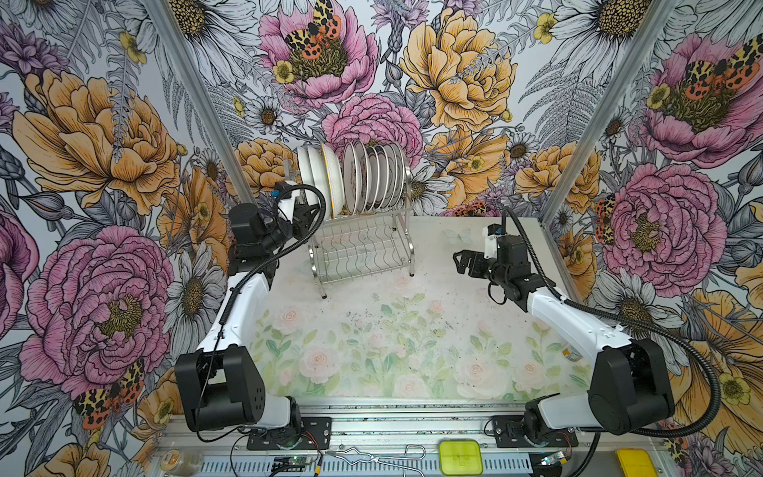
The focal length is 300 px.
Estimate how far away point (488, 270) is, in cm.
76.1
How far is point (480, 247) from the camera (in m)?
1.119
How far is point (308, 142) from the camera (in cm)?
101.8
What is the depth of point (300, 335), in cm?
92.1
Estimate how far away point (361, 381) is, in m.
0.838
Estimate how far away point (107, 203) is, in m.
0.607
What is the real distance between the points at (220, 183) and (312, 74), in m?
0.472
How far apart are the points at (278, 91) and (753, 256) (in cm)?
116.2
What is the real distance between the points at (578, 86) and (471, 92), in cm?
31.4
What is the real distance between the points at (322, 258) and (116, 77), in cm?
68.3
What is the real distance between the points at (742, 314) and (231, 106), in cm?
133.3
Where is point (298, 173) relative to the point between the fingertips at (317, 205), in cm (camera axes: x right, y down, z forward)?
-3.0, -6.7, -6.2
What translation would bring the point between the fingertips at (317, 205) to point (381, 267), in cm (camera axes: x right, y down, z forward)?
15.6, 17.7, 25.3
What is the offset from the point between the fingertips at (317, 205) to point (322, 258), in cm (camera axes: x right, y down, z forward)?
-5.9, 14.9, 30.9
